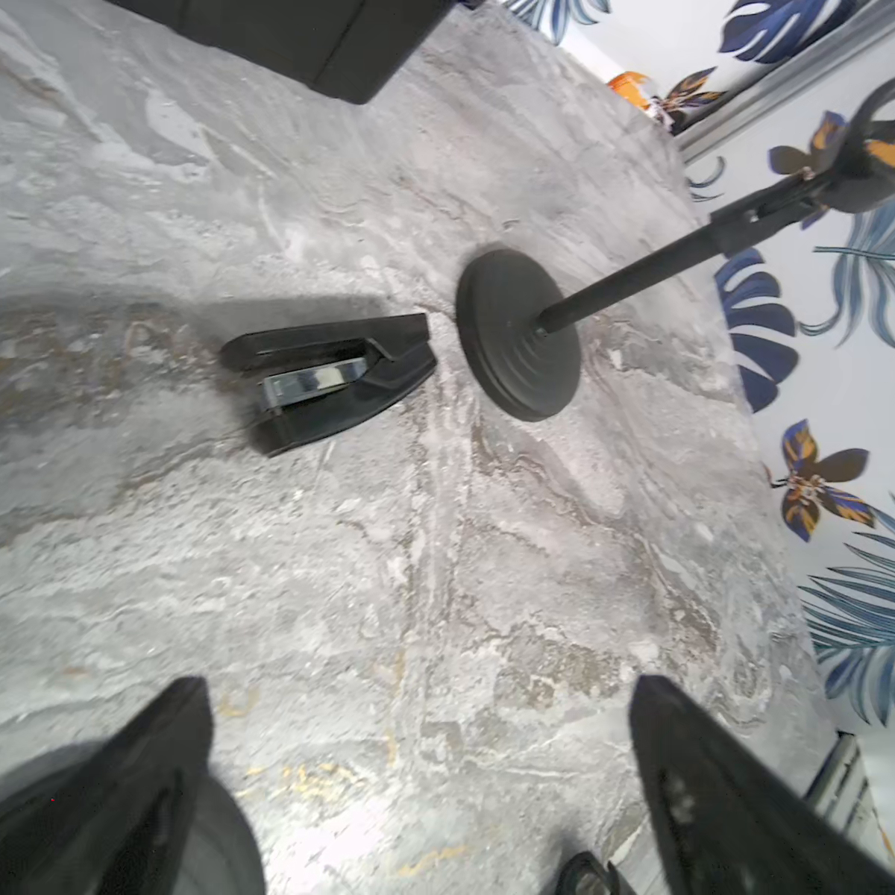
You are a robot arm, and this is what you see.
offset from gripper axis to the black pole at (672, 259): right 0.137 m and up 0.039 m
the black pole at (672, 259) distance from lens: 0.278 m
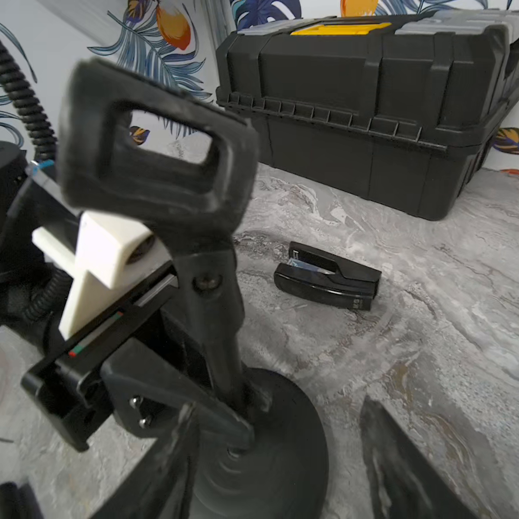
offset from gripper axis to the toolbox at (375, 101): right 0.101 m and up 0.085 m
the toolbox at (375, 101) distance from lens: 0.329 m
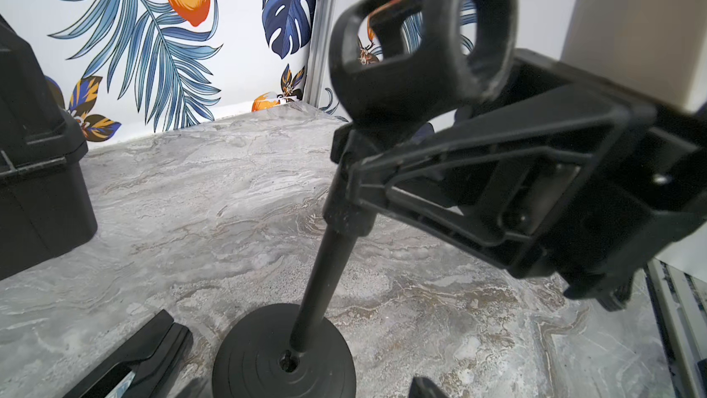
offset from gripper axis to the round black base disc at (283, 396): left 0.022 m and down 0.104 m
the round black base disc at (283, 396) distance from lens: 0.206 m
